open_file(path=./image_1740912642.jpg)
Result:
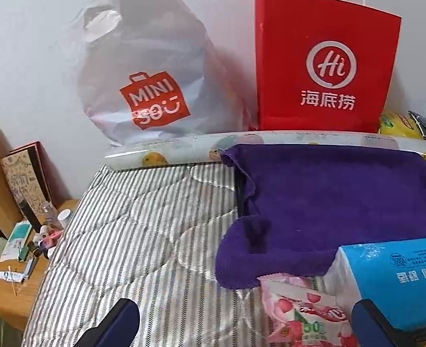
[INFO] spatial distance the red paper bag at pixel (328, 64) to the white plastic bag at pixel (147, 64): 0.271 metres
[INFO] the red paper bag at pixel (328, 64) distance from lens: 0.357 metres
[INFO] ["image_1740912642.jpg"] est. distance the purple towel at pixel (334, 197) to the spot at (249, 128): 0.220 metres
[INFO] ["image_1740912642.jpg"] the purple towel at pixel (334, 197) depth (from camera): 0.309 metres
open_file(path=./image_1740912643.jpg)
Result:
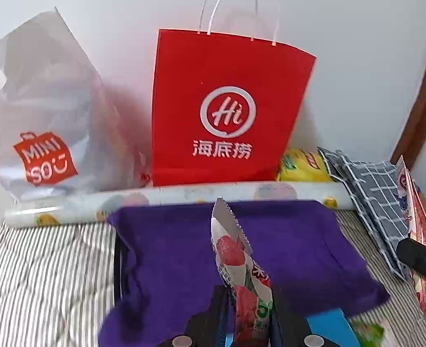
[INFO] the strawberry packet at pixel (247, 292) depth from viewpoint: 0.090 metres
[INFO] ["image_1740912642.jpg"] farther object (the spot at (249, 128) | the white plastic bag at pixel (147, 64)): the spot at (249, 128)
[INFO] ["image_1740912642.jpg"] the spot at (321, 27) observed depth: 0.323 metres
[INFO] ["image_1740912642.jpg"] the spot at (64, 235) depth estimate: 0.311 metres
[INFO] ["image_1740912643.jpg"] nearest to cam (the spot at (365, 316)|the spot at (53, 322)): the spot at (53, 322)
